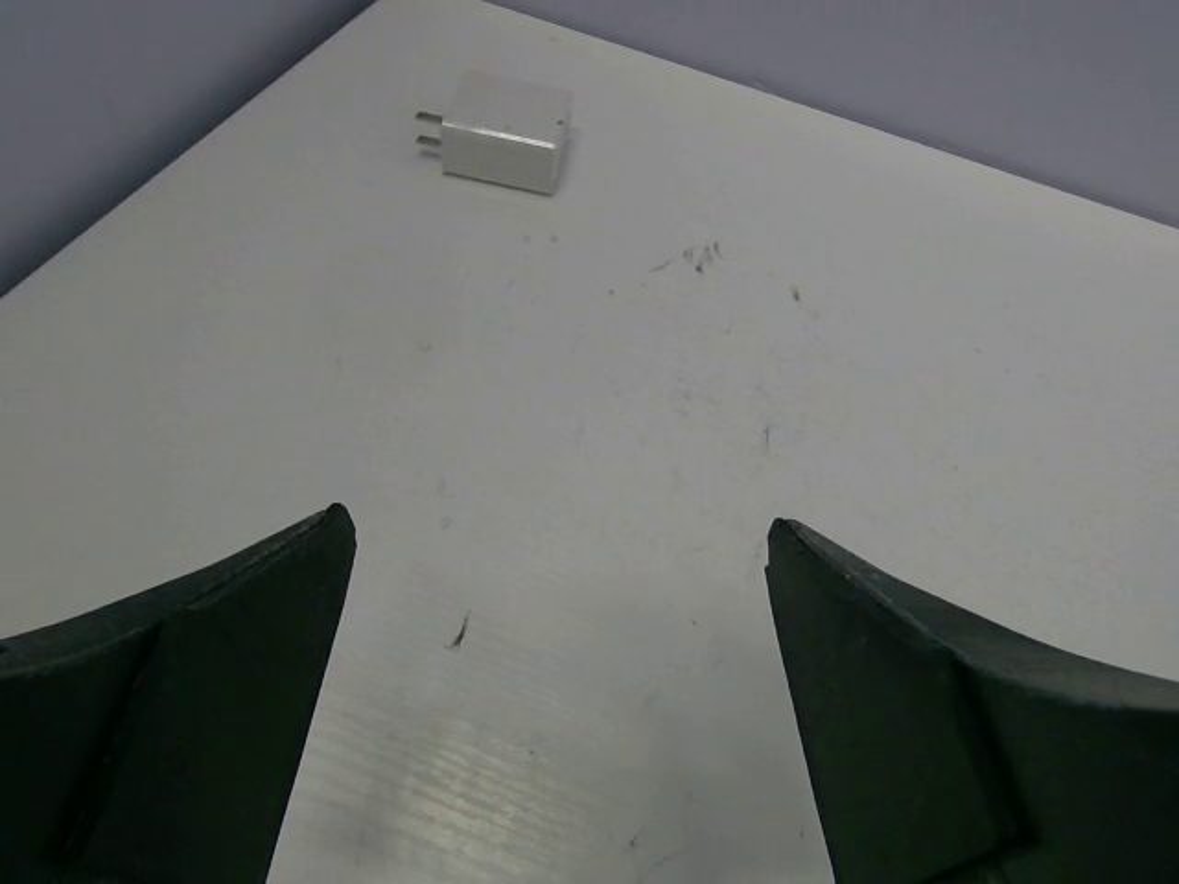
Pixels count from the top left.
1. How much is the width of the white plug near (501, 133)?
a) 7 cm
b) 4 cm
a) 7 cm
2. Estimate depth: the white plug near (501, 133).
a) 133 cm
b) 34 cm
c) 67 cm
b) 34 cm
